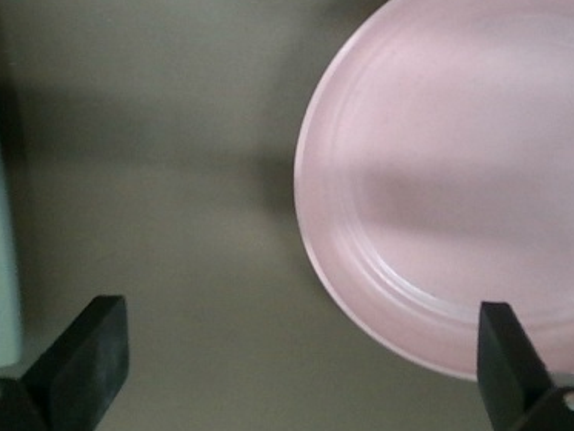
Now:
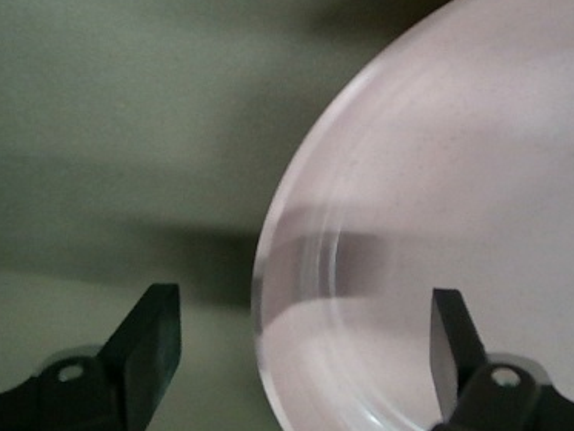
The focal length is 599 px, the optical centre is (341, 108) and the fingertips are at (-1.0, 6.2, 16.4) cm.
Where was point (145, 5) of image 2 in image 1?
out of view
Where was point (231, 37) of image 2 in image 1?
[279, 14]
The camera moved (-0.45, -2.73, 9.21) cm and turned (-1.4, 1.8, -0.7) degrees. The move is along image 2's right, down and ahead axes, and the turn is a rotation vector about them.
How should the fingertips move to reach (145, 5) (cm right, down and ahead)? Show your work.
Match in image 1: out of view, so can't triangulate
Depth by eye: about 15.1 cm
Right of the camera = (x - centre x) * depth / focal length = (145 - 341) * 15.1 / 599 = -4.9 cm
Down from the camera = (y - centre y) * depth / focal length = (5 - 108) * 15.1 / 599 = -2.6 cm
Offset = (right, down, depth) - fingertips = (-4.9, -2.6, 15.1) - (-1.0, 6.2, 16.4) = (-3.9, -8.8, -1.3) cm
Would the fingertips close on that exact spot? no
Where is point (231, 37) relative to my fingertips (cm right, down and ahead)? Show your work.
Match in image 1: (279, 14)
Lens distortion: small
Without the rotation = (279, 14) rotated by (1.4, -1.8, 0.7) degrees = (261, -2)
Disparity in y = -2 - 37 = -39 px
Pixels from centre = -2 - 108 = -110 px
Depth = (focal length * move down - pixels from centre * move ahead) / disparity = (599 * (-2.73) - (-110) * 9.21) / (-39) = (-1635.27 - (-1013.1)) / (-39) = -622.17 / (-39) = 16.0 cm
Right of the camera = (x - centre x) * depth / focal length = (231 - 341) * 16.0 / 599 = -2.9 cm
Down from the camera = (y - centre y) * depth / focal length = (37 - 108) * 16.0 / 599 = -1.9 cm
Offset = (right, down, depth) - fingertips = (-2.9, -1.9, 16.0) - (-1.0, 6.2, 16.4) = (-1.9, -8.1, -0.4) cm
Would the fingertips close on that exact spot? no
